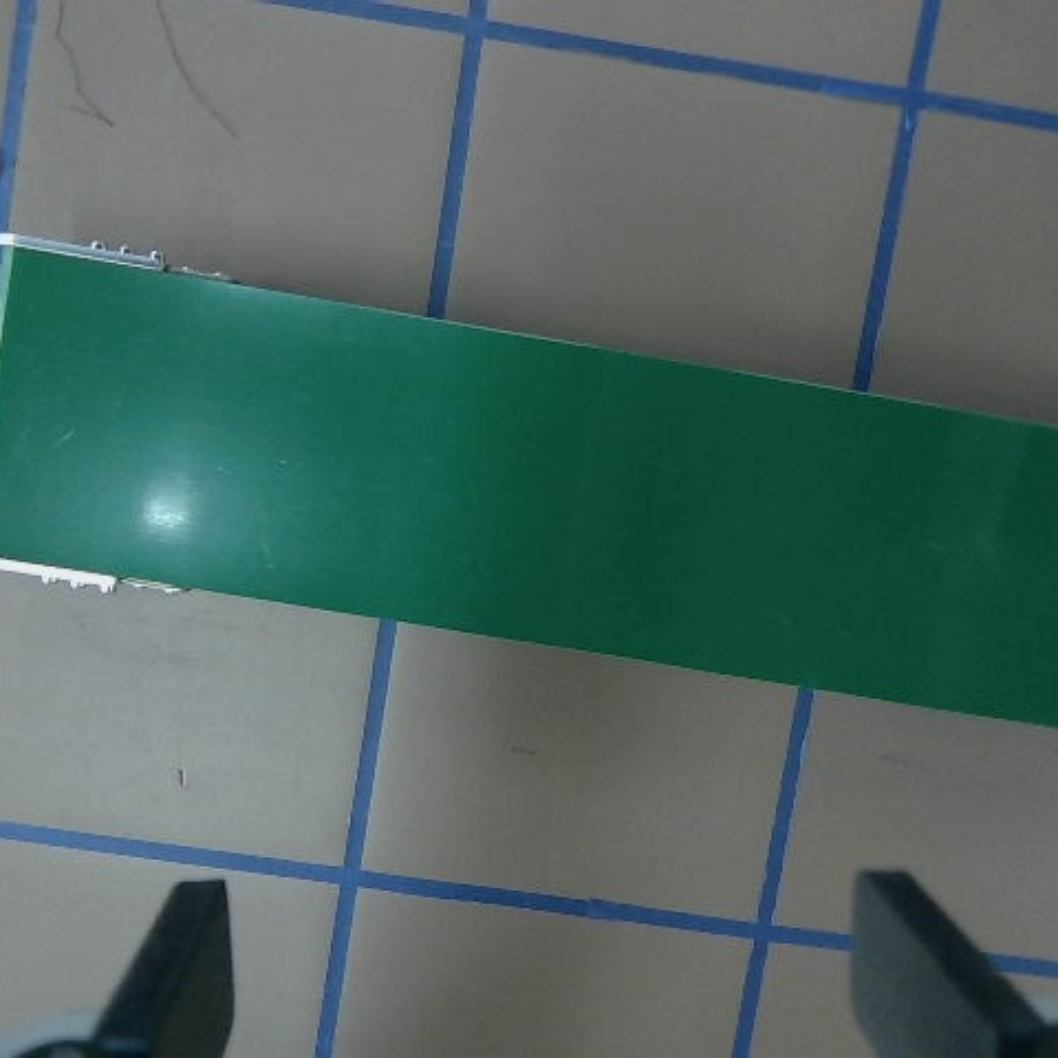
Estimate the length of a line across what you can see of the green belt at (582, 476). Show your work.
True span ≈ 14.8 cm
Opposite edges: (554, 645), (603, 350)
Span in the image = √((603 − 554)² + (645 − 350)²) = 299 px
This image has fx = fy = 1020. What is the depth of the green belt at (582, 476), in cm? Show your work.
Distance = focal length × true span / span in the image = 1020 × 14.8 / 299 = 50.5 cm
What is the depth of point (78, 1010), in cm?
58.9
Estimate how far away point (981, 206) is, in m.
0.571
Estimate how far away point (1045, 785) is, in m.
0.593
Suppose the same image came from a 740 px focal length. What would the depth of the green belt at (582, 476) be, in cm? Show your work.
Distance = focal length × true span / span in the image = 740 × 14.8 / 299 = 36.6 cm
